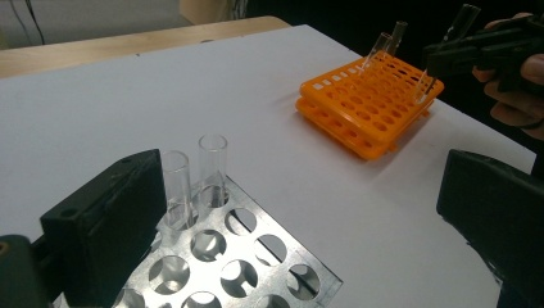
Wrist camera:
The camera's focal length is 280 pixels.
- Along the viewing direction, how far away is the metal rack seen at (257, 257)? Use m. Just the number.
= 0.149
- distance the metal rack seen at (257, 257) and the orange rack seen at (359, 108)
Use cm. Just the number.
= 24.2
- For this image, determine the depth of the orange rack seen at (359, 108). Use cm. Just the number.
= 33.3
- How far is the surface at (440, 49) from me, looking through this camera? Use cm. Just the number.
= 27.2
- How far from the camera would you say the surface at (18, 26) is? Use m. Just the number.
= 1.185
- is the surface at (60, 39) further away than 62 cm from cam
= yes
